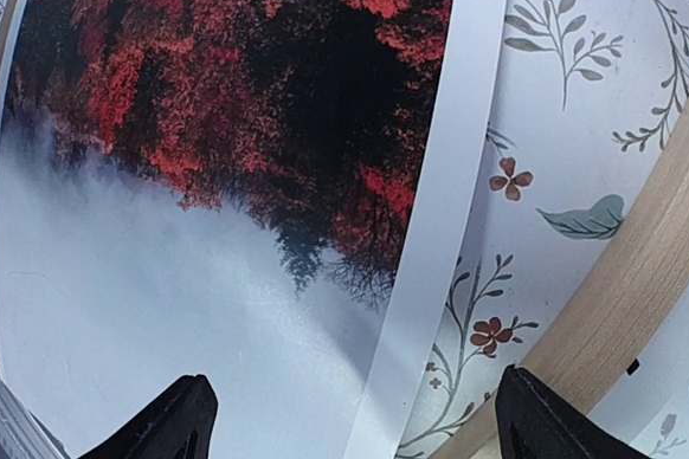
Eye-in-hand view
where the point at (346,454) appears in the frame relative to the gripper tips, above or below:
Below.
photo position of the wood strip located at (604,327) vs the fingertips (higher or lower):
Higher.
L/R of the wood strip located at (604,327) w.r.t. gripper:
Right.
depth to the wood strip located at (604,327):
0.086m.
